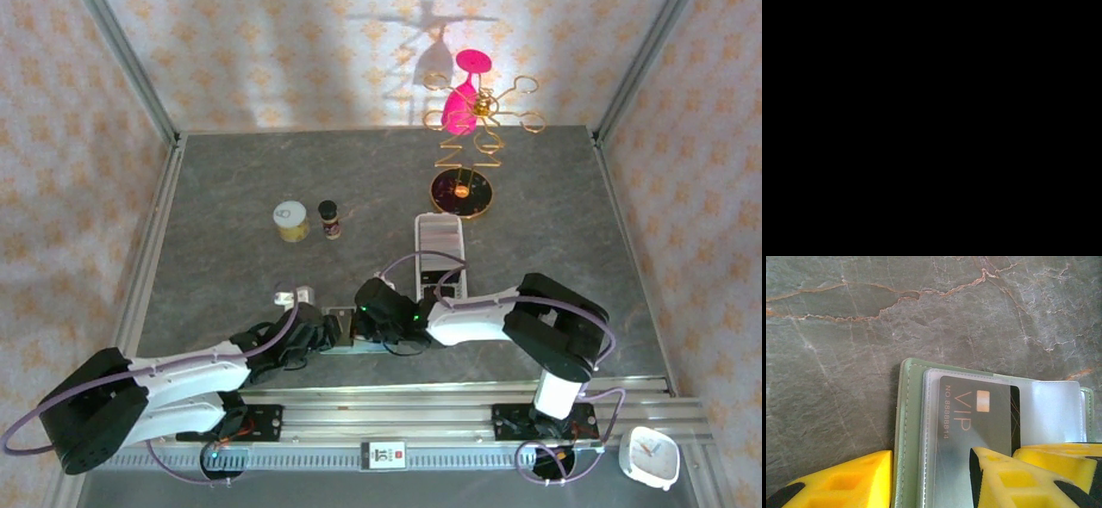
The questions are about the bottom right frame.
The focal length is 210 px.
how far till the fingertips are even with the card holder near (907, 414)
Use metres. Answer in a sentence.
The along-axis distance from the fingertips to the card holder near (907, 414) works out to 0.008 m.

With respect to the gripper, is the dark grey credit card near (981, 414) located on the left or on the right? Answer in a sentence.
With respect to the fingers, the dark grey credit card near (981, 414) is located on the right.

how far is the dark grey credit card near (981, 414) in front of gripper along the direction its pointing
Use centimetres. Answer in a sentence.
The remaining forward travel before the fingers are even with the dark grey credit card near (981, 414) is 2.0 cm.

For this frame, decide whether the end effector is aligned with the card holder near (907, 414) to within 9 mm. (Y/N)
N

